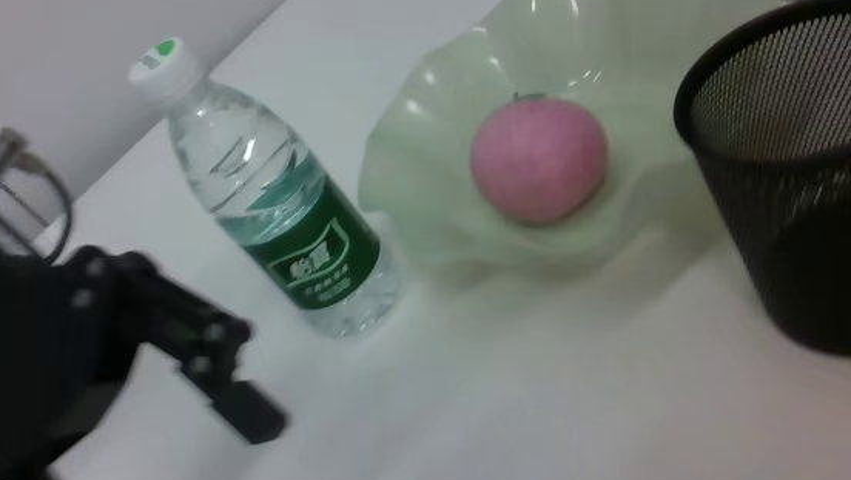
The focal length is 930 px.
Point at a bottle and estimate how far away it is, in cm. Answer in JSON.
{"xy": [269, 206], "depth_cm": 44.5}
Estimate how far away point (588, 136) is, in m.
0.447
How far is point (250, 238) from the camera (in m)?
0.457
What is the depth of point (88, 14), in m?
0.844
